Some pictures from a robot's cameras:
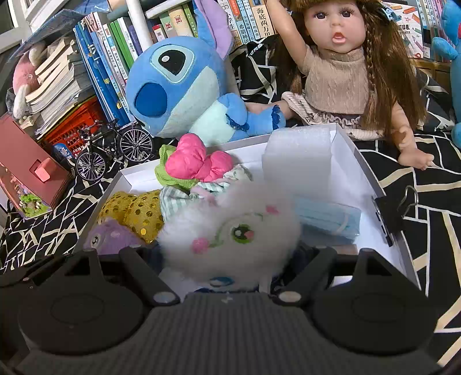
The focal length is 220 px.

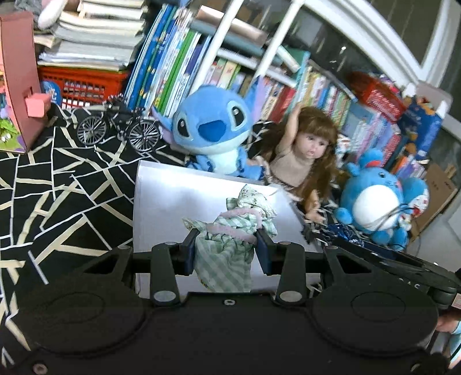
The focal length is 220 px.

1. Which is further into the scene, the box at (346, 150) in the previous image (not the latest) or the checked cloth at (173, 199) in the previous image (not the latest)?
I'd go with the box.
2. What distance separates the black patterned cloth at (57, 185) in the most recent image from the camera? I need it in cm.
24.9 cm.
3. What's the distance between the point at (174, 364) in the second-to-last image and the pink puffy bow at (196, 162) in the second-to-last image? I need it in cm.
About 16.2 cm apart.
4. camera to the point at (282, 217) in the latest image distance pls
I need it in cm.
41.9 cm or so.
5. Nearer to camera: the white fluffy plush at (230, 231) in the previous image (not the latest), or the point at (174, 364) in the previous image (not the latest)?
The point at (174, 364) in the previous image (not the latest) is closer to the camera.
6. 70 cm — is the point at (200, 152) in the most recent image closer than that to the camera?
Yep.
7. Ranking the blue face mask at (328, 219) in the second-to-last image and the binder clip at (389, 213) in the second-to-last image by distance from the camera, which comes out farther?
It would be the blue face mask.
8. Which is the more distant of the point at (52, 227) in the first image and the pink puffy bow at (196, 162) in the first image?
The point at (52, 227) in the first image, I'd say.
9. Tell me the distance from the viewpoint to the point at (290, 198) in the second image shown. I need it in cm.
Around 44.3 cm.
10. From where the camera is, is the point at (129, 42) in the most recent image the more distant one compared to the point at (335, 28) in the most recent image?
Nope.
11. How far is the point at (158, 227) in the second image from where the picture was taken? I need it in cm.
Roughly 28.4 cm.
